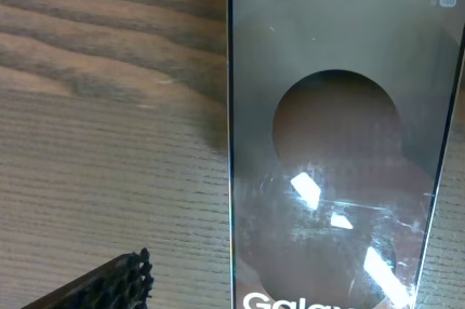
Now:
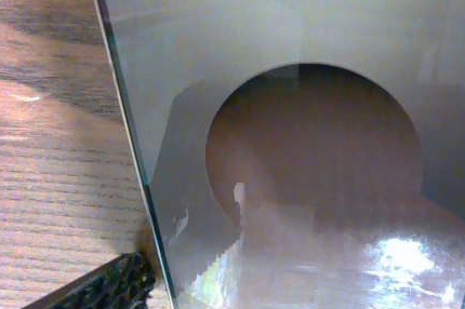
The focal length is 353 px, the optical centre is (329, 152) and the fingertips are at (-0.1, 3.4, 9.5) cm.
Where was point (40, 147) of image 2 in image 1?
[162, 113]
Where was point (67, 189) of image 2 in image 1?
[172, 143]
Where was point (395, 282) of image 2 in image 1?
[381, 215]
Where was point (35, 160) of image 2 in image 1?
[156, 122]
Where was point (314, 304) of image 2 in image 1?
[327, 229]
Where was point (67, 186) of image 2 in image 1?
[172, 141]
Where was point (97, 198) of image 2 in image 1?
[191, 150]
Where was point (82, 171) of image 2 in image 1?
[185, 131]
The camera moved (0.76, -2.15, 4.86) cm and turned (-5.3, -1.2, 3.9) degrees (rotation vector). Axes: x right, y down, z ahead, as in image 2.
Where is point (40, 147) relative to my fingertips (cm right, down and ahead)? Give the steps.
Match in image 1: (162, 113)
Lens distortion: small
Corrected for the turn = (162, 113) rotated by (5.3, 1.2, -3.9) degrees = (165, 91)
Shift in x = 165 - 40 = 125 px
Pixels from centre = 165 - 329 = -164 px
Depth = (focal length * move right - pixels from centre * move ahead) / shift = (353 * 0.76 - (-164) * 4.86) / 125 = (268.28 - (-797.04)) / 125 = 1065.32 / 125 = 8.5 cm
Right of the camera = (x - centre x) * depth / focal length = (40 - 329) * 8.5 / 353 = -7.0 cm
Down from the camera = (y - centre y) * depth / focal length = (147 - 152) * 8.5 / 353 = -0.1 cm
Offset = (right, down, depth) - fingertips = (-7.0, -0.1, 8.5) - (-0.1, 3.4, 9.5) = (-6.9, -3.5, -1.0) cm
Would the fingertips close on that exact spot? no
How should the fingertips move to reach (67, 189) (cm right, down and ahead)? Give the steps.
Match in image 1: (172, 143)
Lens distortion: small
Corrected for the turn = (172, 143) rotated by (5.3, 1.2, -3.9) degrees = (179, 121)
Shift in x = 179 - 67 = 112 px
Pixels from centre = 179 - 329 = -150 px
Depth = (focal length * move right - pixels from centre * move ahead) / shift = (353 * 0.76 - (-150) * 4.86) / 112 = (268.28 - (-729)) / 112 = 997.28 / 112 = 8.9 cm
Right of the camera = (x - centre x) * depth / focal length = (67 - 329) * 8.9 / 353 = -6.6 cm
Down from the camera = (y - centre y) * depth / focal length = (189 - 152) * 8.9 / 353 = 0.9 cm
Offset = (right, down, depth) - fingertips = (-6.6, 0.9, 8.9) - (-0.1, 3.4, 9.5) = (-6.5, -2.5, -0.6) cm
Would the fingertips close on that exact spot? no
